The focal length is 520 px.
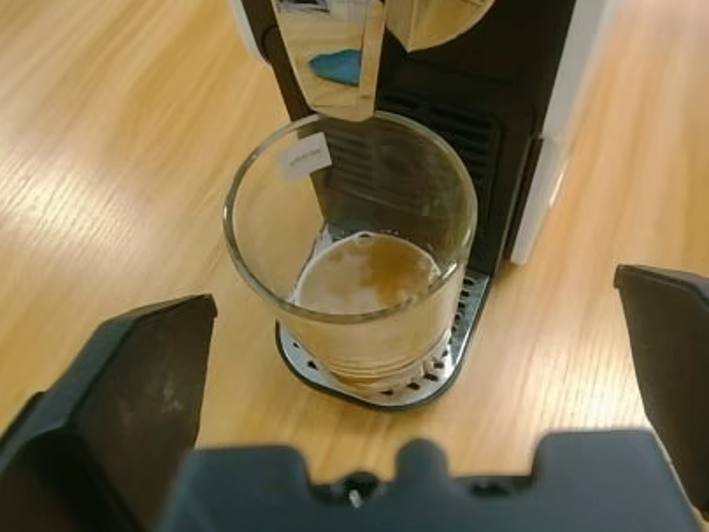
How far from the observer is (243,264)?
0.148m

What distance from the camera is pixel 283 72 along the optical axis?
0.572 ft

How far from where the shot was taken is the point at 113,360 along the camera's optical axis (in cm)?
8.7

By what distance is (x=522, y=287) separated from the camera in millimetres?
253

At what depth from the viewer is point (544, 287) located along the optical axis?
25.1 centimetres

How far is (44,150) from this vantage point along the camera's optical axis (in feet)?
1.090

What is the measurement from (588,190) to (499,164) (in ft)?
0.427

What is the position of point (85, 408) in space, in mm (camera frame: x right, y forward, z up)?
(-39, 78, -21)

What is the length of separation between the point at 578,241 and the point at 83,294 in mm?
253

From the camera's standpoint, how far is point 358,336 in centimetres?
14.6

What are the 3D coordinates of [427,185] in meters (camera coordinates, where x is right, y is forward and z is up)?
(0.024, 0.174, 0.026)

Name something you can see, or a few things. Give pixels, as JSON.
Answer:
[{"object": "little brown coffee", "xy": [367, 278]}, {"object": "glass", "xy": [351, 246]}]

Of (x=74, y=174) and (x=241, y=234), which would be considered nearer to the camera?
(x=241, y=234)

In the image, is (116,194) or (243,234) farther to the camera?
(116,194)

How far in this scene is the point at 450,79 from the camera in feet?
0.502

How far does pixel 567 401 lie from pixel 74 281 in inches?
9.88

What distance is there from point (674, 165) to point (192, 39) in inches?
11.96

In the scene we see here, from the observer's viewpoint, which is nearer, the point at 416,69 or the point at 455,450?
the point at 416,69
